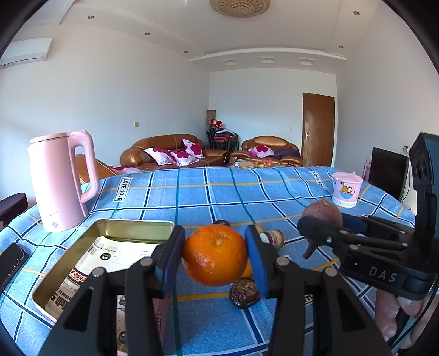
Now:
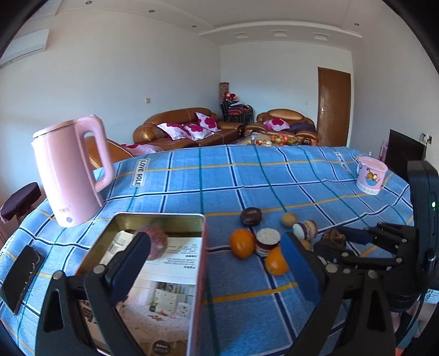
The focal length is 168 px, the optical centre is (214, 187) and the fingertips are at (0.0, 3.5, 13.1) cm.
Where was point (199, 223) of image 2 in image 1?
[170, 230]
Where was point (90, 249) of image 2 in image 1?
[68, 249]
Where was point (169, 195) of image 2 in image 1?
[147, 209]
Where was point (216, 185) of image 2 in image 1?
[191, 202]
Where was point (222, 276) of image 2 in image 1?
[188, 278]
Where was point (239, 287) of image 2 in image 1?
[203, 287]
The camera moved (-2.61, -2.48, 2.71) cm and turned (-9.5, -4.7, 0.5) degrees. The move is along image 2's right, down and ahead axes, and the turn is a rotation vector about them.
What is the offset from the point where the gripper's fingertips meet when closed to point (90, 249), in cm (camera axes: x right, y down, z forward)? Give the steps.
Match in image 1: (68, 249)
Lens distortion: too large to triangulate
Estimated depth ≈ 16.1 cm
Right of the camera ≈ -16.0 cm
Down from the camera ≈ 8.0 cm
Offset = (right, down, depth) − fingertips = (-16.0, 8.0, 16.1) − (0.0, 3.5, 13.1) = (-16.0, 4.5, 3.0) cm
Between the fingers? no
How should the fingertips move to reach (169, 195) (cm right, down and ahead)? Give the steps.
Match in image 1: (147, 209)
Lens distortion: too large to triangulate
Estimated depth ≈ 35.0 cm
Right of the camera ≈ -9.7 cm
Down from the camera ≈ 1.7 cm
Offset = (right, down, depth) − fingertips = (-9.7, 1.7, 35.0) − (0.0, 3.5, 13.1) = (-9.7, -1.8, 21.9) cm
Between the fingers? no
